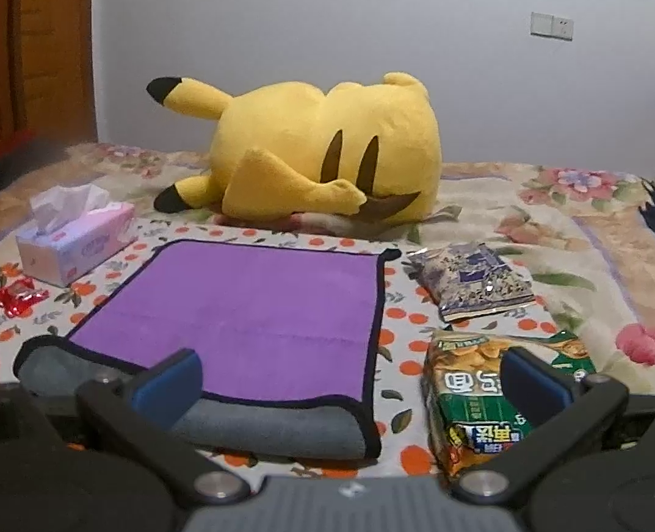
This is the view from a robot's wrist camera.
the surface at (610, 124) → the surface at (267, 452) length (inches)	70.0
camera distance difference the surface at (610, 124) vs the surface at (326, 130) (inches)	31.0
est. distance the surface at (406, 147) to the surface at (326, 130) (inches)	5.1
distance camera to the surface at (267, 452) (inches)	11.3
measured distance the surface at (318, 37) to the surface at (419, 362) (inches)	60.1
